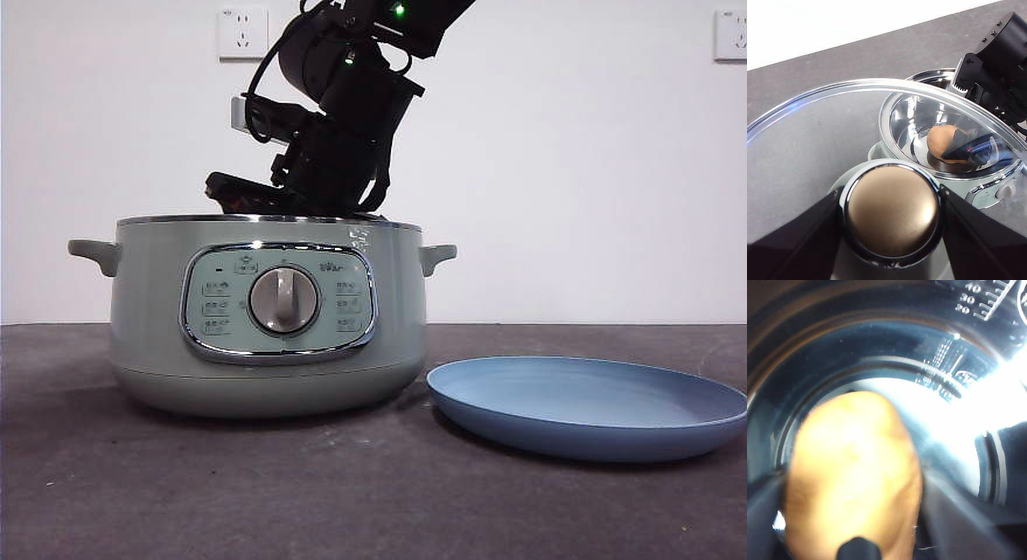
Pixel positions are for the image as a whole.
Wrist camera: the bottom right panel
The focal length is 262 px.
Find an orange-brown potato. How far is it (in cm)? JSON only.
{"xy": [853, 472], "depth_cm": 9.5}
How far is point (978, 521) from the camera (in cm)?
7.9
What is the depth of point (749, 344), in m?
0.126
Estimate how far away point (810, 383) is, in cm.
16.6
